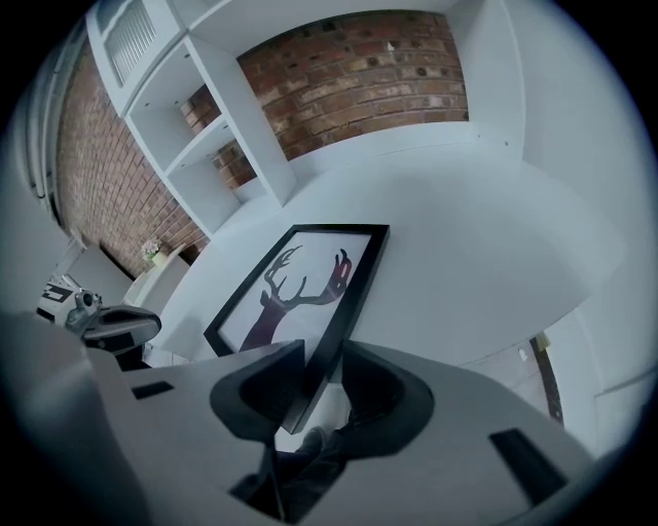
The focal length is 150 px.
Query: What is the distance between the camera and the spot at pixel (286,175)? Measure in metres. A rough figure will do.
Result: 0.44 m
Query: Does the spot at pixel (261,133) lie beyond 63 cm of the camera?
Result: no
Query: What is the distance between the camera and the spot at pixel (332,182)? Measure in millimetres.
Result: 371 mm
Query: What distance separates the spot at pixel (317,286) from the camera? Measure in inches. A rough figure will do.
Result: 6 in
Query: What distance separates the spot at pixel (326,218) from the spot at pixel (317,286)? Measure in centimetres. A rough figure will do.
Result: 15 cm
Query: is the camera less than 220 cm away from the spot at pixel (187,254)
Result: yes
